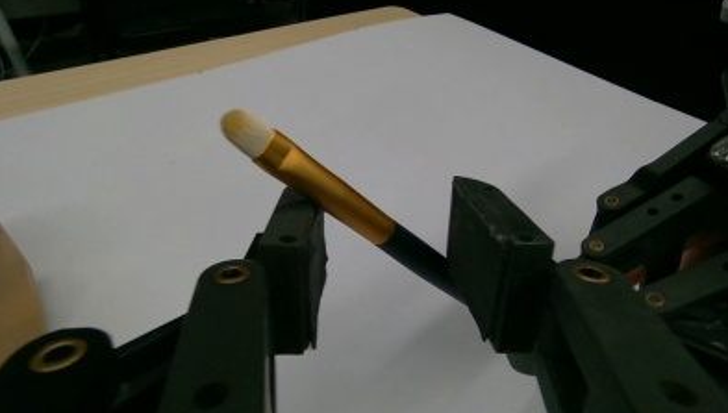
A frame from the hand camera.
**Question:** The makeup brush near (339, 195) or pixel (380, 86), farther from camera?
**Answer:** pixel (380, 86)

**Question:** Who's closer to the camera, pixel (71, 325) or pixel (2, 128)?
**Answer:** pixel (71, 325)

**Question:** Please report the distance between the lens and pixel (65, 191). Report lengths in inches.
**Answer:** 9.8 in

